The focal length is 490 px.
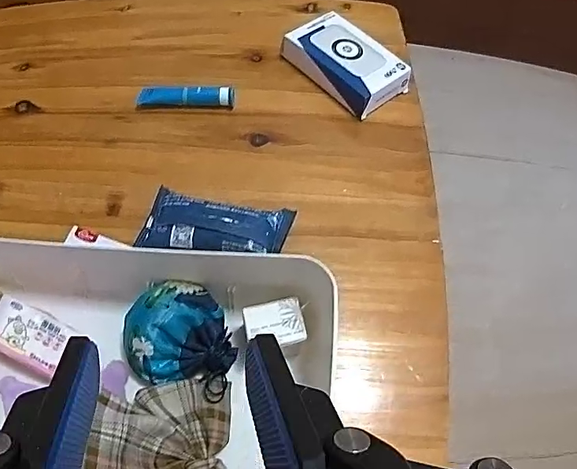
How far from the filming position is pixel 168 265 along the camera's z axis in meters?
0.299

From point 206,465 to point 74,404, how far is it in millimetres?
227

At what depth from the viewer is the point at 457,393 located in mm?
967

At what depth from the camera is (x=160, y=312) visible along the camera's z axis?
0.976ft

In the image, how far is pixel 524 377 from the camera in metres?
0.972

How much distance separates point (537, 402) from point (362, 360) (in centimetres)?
86.0

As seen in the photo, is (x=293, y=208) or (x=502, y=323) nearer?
(x=293, y=208)

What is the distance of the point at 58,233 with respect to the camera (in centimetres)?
36.6

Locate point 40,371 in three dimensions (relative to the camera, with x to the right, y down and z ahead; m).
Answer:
(-0.170, 0.101, 0.298)

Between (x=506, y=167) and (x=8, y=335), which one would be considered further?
(x=506, y=167)

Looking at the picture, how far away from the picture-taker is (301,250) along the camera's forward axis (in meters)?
0.369

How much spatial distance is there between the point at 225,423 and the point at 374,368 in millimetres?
111

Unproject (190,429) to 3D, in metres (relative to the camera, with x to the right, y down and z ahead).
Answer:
(-0.057, 0.127, 0.290)

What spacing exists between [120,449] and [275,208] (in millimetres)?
216

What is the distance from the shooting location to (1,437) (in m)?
0.067

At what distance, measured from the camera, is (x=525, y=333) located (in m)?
1.016

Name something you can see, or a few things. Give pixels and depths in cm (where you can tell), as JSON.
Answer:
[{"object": "white plastic bin", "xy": [324, 298], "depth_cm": 29.6}, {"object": "wooden table", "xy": [9, 79]}, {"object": "long wooden TV cabinet", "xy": [482, 12]}]

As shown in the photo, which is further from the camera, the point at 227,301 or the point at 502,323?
the point at 502,323
